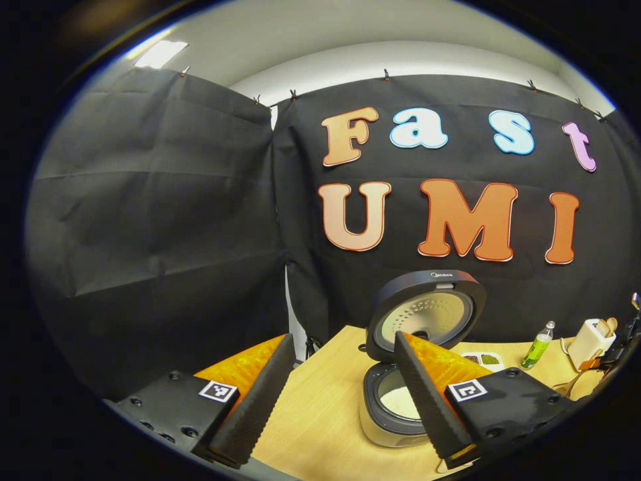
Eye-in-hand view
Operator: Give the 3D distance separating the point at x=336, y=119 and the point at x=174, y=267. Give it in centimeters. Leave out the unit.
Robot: 99.1
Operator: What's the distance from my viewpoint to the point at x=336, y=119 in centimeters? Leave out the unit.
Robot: 87.3
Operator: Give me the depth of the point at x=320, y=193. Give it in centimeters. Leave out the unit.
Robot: 94.8
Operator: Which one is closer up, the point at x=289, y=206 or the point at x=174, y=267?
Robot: point at x=174, y=267
